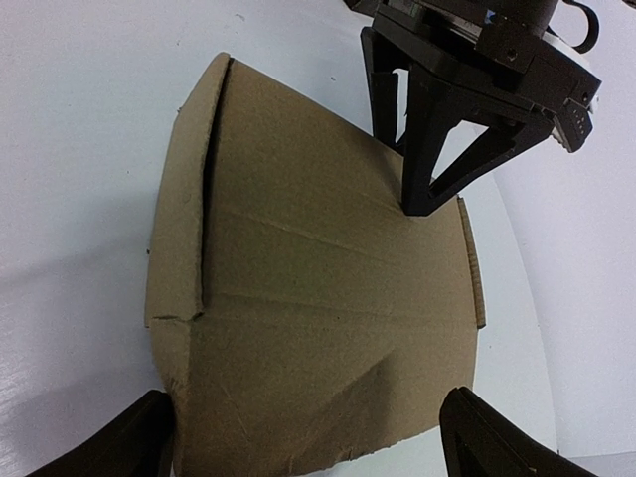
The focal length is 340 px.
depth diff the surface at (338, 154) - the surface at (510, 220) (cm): -39.8
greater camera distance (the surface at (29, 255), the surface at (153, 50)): surface at (153, 50)
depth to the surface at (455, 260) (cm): 18.7
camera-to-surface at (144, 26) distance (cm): 14.7
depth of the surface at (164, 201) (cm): 11.9
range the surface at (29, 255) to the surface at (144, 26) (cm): 13.4
